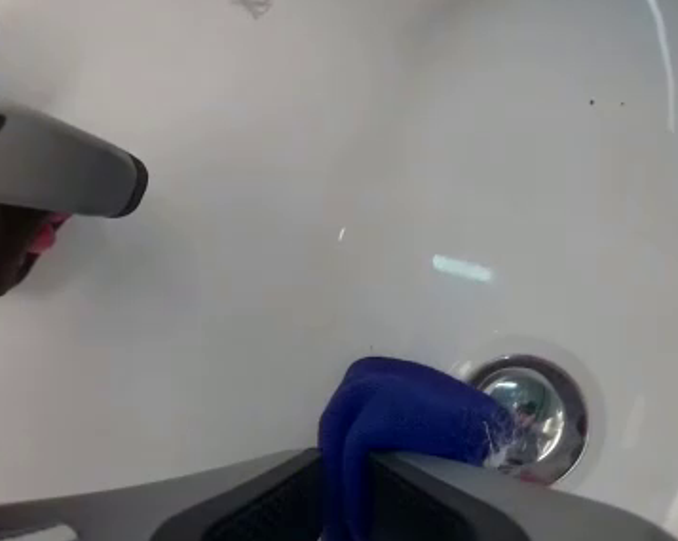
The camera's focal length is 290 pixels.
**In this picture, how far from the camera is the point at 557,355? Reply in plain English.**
Roughly 11 cm from the viewpoint.

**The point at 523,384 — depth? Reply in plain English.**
Close to 12 cm.

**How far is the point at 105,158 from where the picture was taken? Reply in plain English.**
Its depth is about 8 cm.

